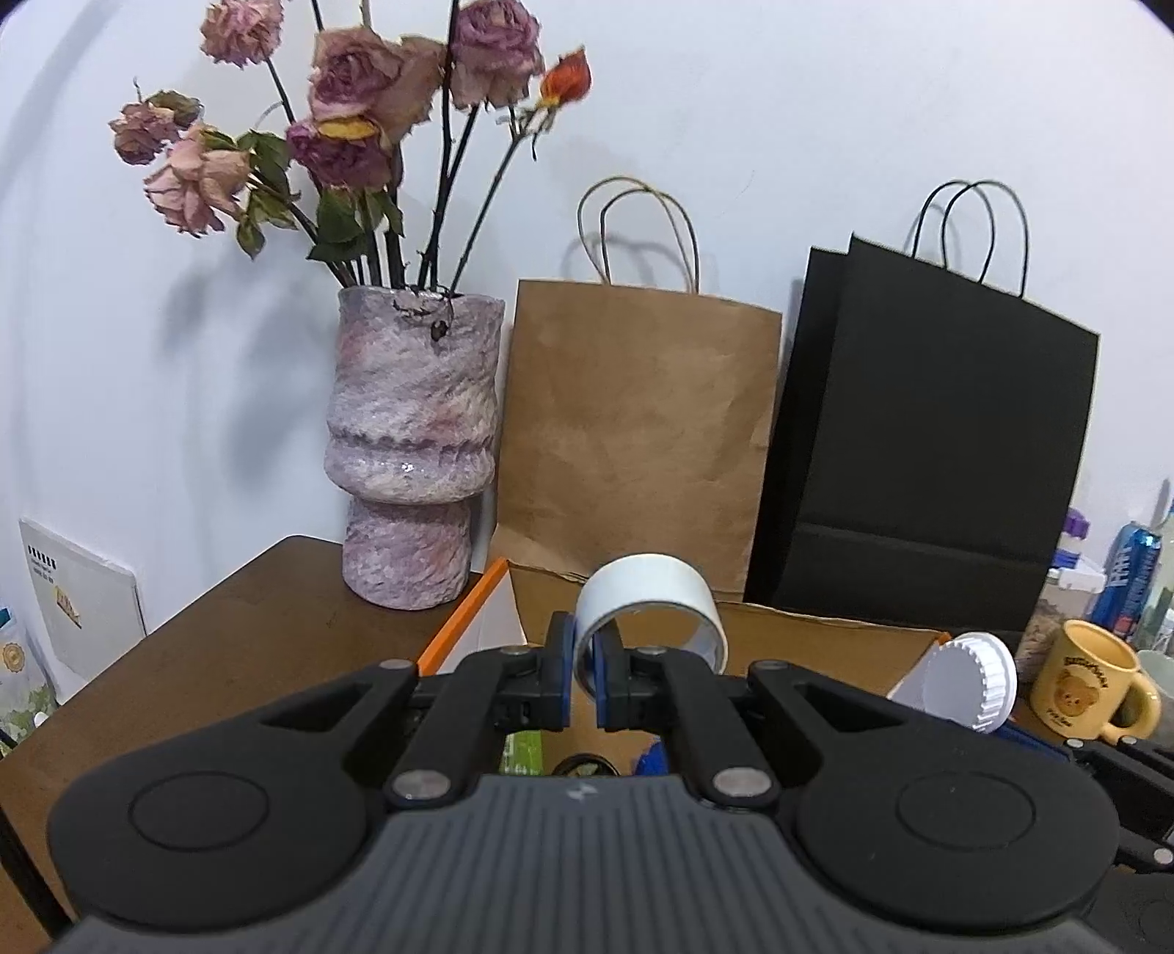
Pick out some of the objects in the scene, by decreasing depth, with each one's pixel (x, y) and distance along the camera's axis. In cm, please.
1. brown paper bag: [636, 420], 39.7 cm
2. cardboard box: [511, 604], 36.6 cm
3. stone vase: [412, 418], 35.0 cm
4. black paper bag: [929, 432], 32.9 cm
5. pink dried flower: [356, 164], 24.8 cm
6. pink dried flower: [194, 180], 22.6 cm
7. pink dried flower: [497, 53], 21.9 cm
8. pink dried flower: [356, 72], 20.4 cm
9. white ribbed cap: [970, 681], 14.8 cm

